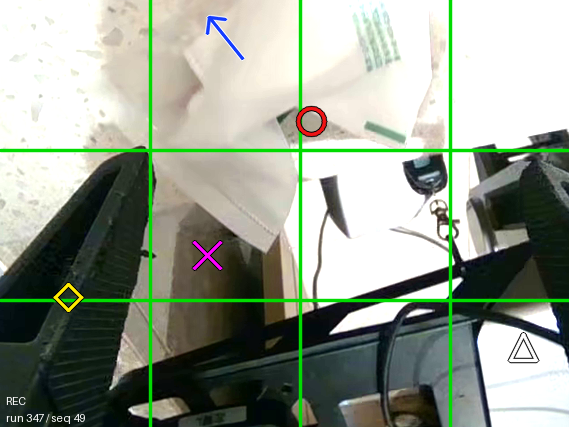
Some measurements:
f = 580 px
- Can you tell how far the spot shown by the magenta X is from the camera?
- 1216 millimetres.
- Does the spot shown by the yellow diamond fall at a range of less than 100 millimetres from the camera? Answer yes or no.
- Yes.
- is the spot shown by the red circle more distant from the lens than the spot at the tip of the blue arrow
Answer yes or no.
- Yes.
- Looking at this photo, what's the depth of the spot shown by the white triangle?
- 304 millimetres.
